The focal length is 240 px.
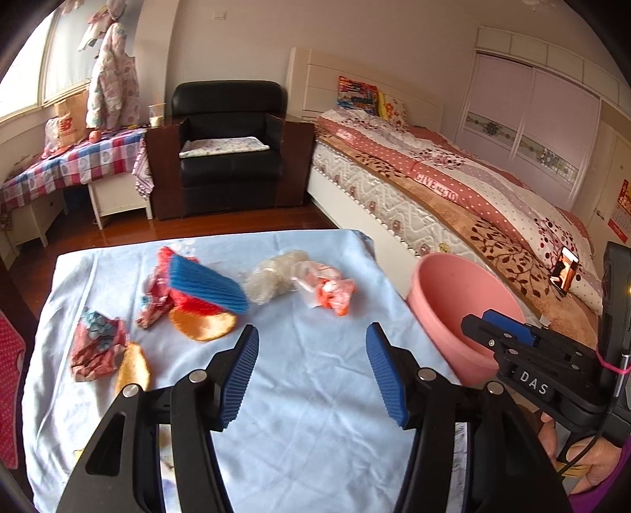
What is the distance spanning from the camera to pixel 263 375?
21.6 cm

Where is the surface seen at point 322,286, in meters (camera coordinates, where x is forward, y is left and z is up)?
(0.282, -0.009, -0.021)

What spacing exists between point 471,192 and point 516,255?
0.789ft

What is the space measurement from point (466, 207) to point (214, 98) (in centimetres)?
162.4

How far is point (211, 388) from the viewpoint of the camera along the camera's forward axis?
73 millimetres

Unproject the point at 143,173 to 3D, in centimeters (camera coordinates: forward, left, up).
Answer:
(94.1, 86.4, 48.1)

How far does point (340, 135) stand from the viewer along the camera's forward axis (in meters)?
1.143

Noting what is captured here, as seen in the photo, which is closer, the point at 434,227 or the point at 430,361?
the point at 430,361

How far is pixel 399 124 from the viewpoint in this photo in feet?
5.764

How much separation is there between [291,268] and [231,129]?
5.000 ft

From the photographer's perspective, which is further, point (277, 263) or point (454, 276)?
point (454, 276)

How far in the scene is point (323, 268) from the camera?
289mm

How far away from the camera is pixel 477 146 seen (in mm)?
2238

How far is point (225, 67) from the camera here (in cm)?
124.2

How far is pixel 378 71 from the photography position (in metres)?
1.554

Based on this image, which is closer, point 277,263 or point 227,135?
point 277,263

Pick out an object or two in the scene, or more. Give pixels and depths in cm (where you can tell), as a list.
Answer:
- clear crumpled bag [272,276]
- crumpled patterned wrapper [97,345]
- orange-and-clear wrapper [329,294]
- orange disc [203,326]: 23.8 cm
- yellow-orange scrap [132,369]: 17.4 cm
- pale blue cloth [316,434]: 17.8 cm

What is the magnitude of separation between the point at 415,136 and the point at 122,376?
6.742 feet
